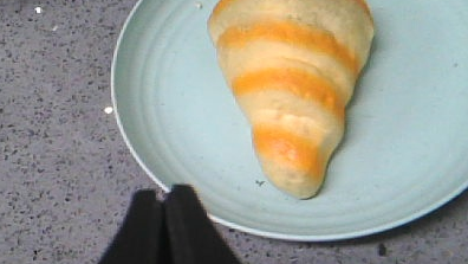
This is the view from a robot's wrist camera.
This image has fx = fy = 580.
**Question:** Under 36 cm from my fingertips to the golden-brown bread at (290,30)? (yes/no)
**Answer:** Yes.

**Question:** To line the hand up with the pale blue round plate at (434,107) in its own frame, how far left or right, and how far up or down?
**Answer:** 13.2 cm right, 4.5 cm down.

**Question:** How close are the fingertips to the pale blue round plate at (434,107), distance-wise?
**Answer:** 21.4 cm.

